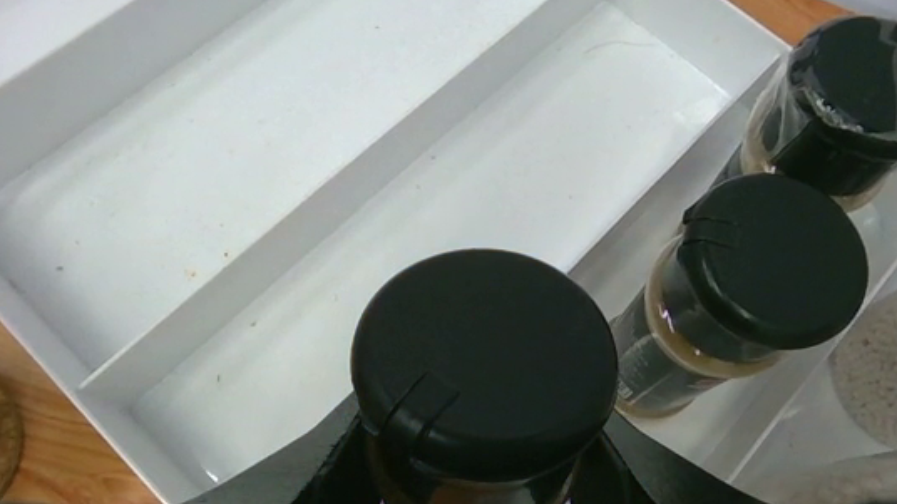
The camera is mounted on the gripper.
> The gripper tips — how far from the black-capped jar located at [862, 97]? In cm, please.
11.6 cm, roughly.
